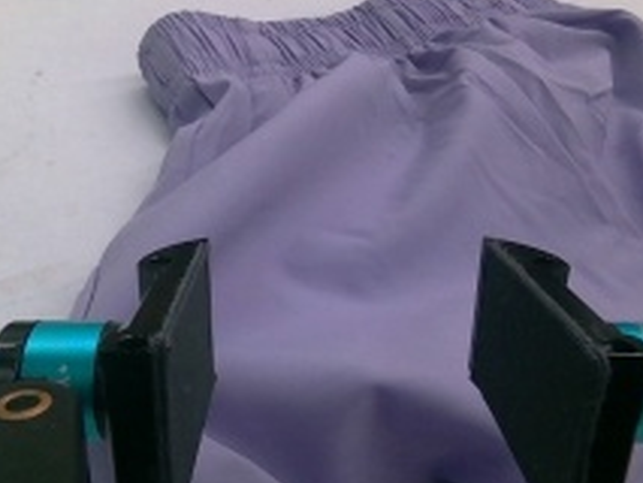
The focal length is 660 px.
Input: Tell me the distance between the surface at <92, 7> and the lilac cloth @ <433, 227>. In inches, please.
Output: 8.0
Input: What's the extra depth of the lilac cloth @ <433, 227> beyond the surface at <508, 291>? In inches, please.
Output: 4.3
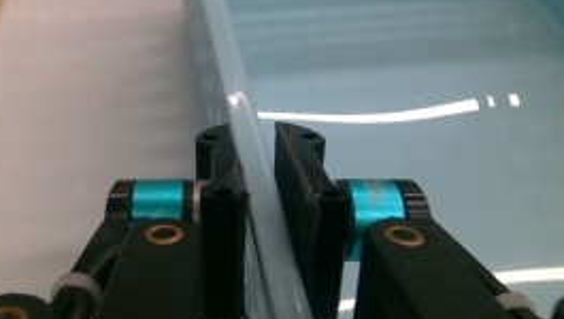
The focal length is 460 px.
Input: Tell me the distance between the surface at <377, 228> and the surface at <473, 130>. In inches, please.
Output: 6.4
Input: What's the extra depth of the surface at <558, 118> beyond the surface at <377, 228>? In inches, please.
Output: 6.1
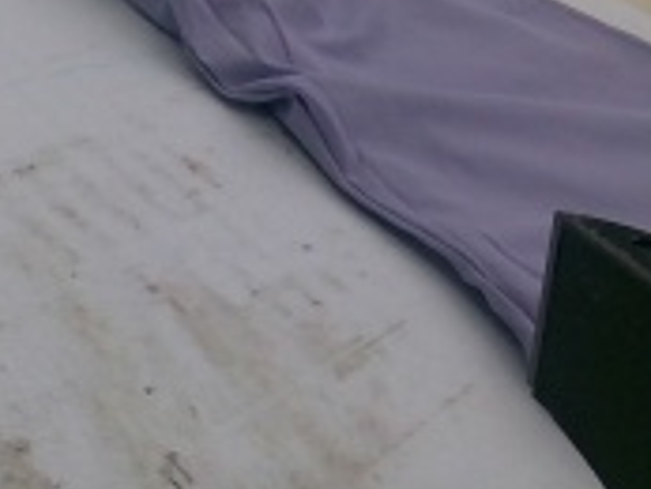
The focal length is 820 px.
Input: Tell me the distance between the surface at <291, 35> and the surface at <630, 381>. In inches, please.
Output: 8.5
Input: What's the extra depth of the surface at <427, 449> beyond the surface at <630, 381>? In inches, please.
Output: 3.6
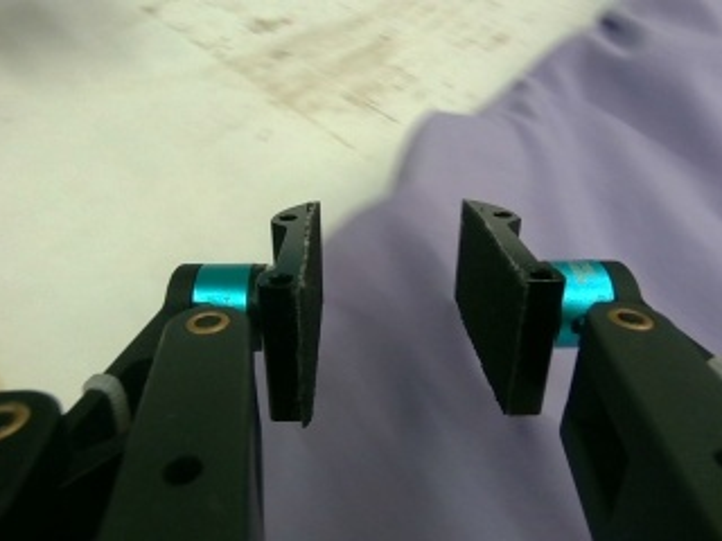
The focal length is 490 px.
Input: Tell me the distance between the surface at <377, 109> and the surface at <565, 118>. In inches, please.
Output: 3.0
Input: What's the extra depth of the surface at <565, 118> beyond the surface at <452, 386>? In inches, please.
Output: 2.4
